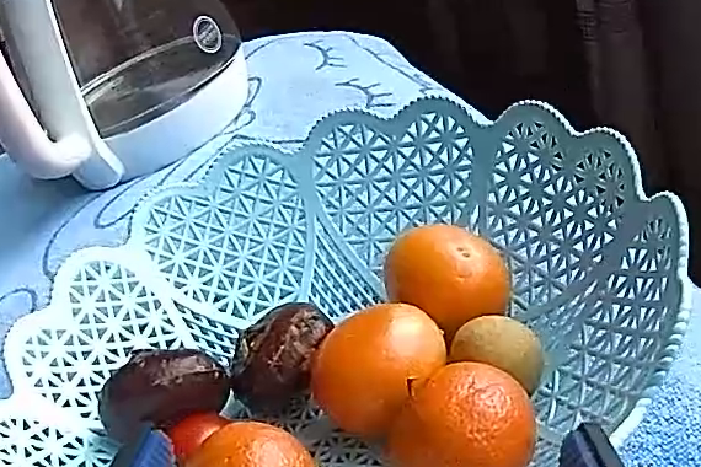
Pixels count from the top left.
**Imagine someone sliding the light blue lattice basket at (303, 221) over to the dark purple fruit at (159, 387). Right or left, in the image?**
Left

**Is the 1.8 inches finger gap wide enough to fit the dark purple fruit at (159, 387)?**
Yes

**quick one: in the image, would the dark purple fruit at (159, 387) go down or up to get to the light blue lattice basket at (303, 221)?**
Up

